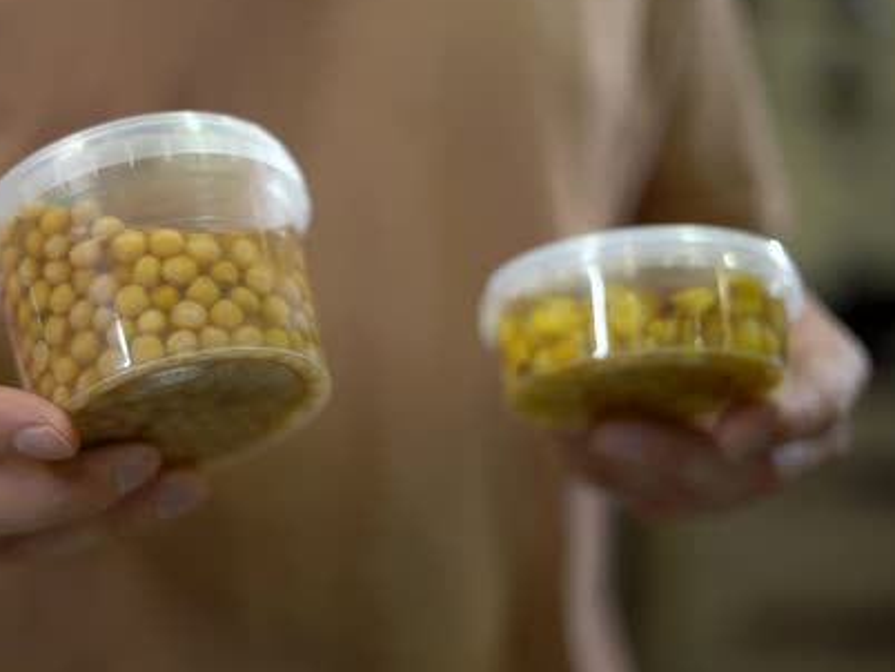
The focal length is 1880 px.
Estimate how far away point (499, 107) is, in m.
0.71
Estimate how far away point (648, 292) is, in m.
0.63
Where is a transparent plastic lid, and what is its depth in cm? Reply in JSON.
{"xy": [134, 152], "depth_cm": 55.5}
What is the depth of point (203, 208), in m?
0.56
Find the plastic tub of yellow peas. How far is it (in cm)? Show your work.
Pixel: (159, 285)
Endpoints: (47, 147), (283, 432)
Span in pixels = √((283 - 47)² + (432 - 147)²) = 370 px
Physical span ≈ 10.8 cm
Distance = focal length × physical span / span in pixels = 1880 × 10.8 / 370 = 54.9 cm
